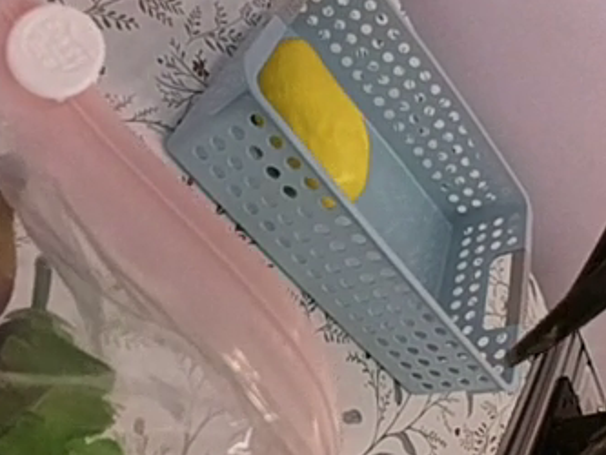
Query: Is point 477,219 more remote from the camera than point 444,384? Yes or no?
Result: yes
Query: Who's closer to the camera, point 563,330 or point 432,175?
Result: point 563,330
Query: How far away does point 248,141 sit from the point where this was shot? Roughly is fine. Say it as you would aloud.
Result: thirty-two centimetres
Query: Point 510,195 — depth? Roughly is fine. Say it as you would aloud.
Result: fifty-four centimetres
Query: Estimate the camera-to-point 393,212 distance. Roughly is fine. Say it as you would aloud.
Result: fifty-one centimetres
